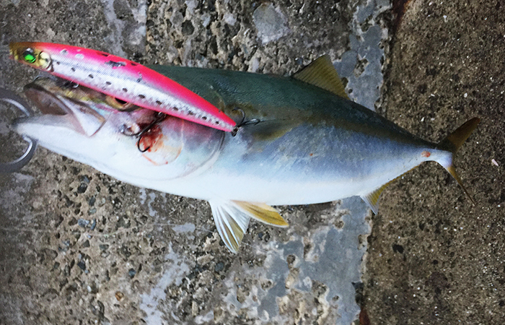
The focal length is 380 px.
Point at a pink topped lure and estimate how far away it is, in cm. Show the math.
Position in the image: (122, 81)
Edge pixels: (11, 44), (234, 122)
Size in pixels = sqrt((234 - 11)**2 + (122 - 44)**2) = 236 px
True size ~ 16.4 cm
Distance = focal length * true size / size in pixels = 380 * 16.4 / 236 = 26.4 cm
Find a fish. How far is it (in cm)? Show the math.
Position in the image: (248, 160)
Edge pixels: (14, 128), (454, 153)
Size in pixels = sqrt((454 - 14)**2 + (153 - 128)**2) = 441 px
True size ~ 39.7 cm
Distance = focal length * true size / size in pixels = 380 * 39.7 / 441 = 34.2 cm
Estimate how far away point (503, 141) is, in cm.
48.7
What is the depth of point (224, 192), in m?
0.352
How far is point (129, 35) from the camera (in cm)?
48.8
